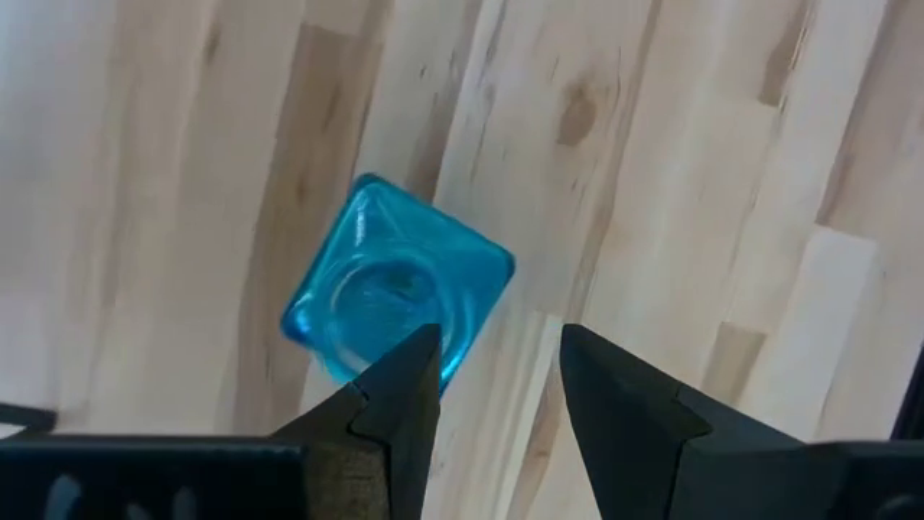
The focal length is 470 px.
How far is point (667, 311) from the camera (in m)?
0.274
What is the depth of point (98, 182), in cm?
23.8
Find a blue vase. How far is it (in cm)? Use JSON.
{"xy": [409, 272], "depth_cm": 15.7}
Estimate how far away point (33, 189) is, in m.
0.236
